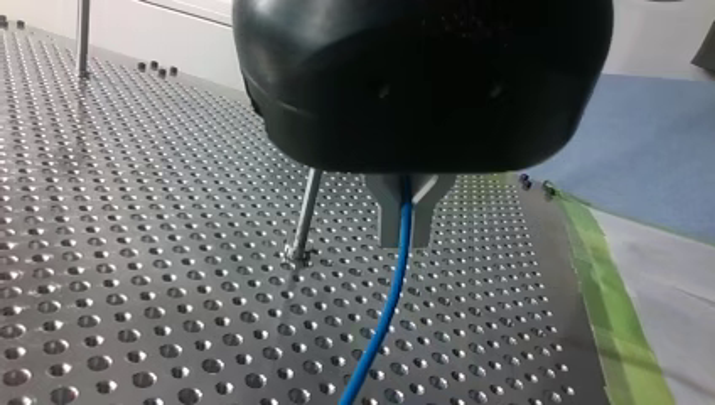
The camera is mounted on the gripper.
Measured from the camera, point (503,233) is 47.5 cm away.
Of the two, point (629,93) and point (211,118), the farther is point (629,93).
By my estimate, point (201,340) is 24.1 cm from the camera.
